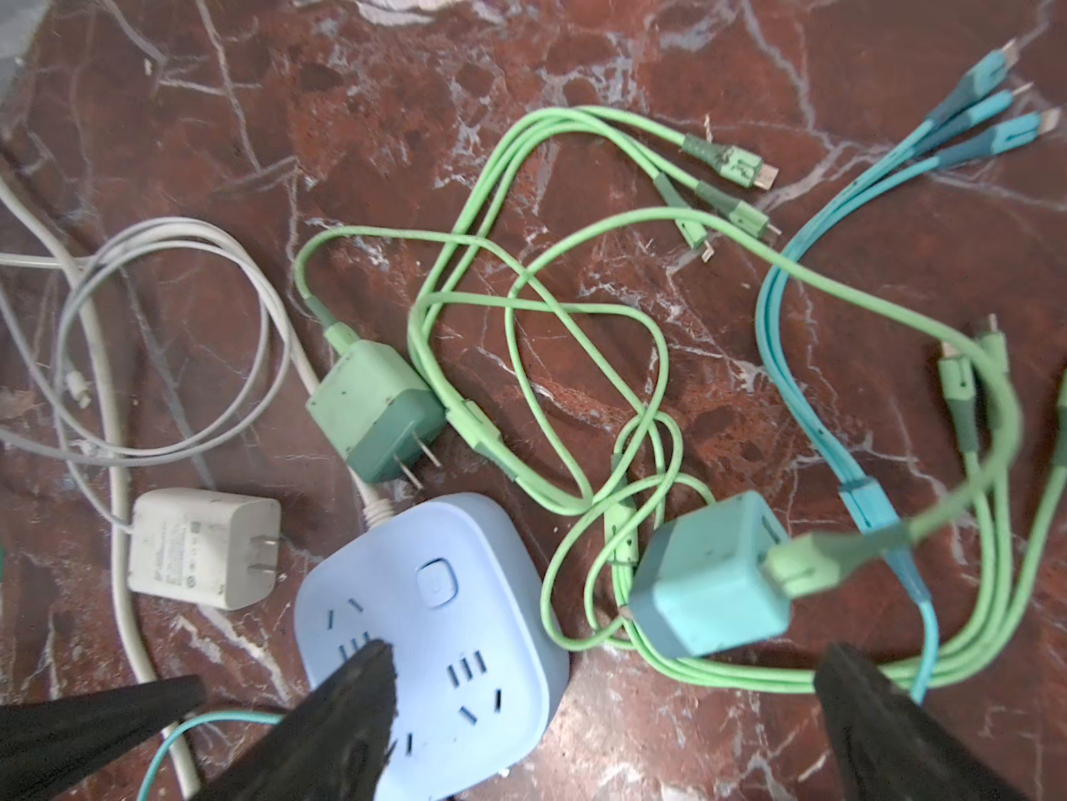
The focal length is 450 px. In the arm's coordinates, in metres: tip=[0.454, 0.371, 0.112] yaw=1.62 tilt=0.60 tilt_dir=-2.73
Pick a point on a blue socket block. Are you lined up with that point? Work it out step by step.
Blue socket block: pixel (707, 605)
Going straight down, the gripper lands at: (626, 599)
Offset right in the image: about 0.023 m
Offset up in the image: about 0.002 m
Image right, in the arm's axes = (cos(yaw), sin(yaw)) = (cos(1.62), sin(1.62)) = (-0.049, 0.999)
Image up, in the arm's axes = (-sin(yaw), cos(yaw)) = (-0.999, -0.049)
Move = offset right * image right + offset up * image up = 0.023 * (-0.049, 0.999) + 0.002 * (-0.999, -0.049) = (-0.003, 0.023) m
Goal = tip + move = (0.454, 0.371) + (-0.003, 0.023) = (0.451, 0.394) m
Distance to move = sqrt((-0.003)^2 + 0.023^2) = 0.023 m
Lined up (within 0.02 m)? 0.023 >= 0.02, so no
